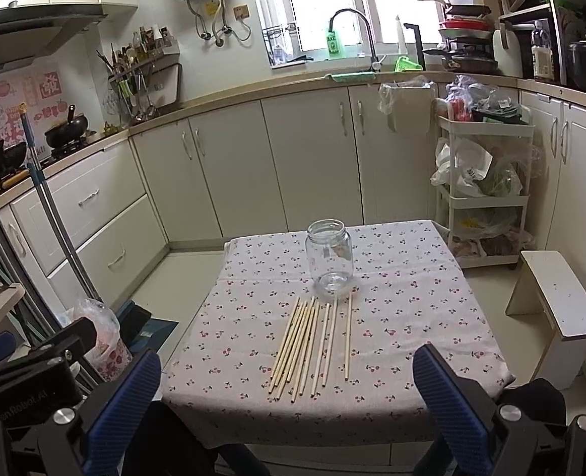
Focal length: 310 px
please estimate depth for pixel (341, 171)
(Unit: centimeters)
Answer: 133.9 centimeters
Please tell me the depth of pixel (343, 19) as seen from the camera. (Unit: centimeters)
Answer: 148.5 centimeters
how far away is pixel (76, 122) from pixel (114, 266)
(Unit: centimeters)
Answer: 80.6 centimeters
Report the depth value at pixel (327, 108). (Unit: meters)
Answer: 1.210 meters
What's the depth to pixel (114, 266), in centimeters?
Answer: 132.5 centimeters
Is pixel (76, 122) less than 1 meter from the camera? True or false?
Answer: False
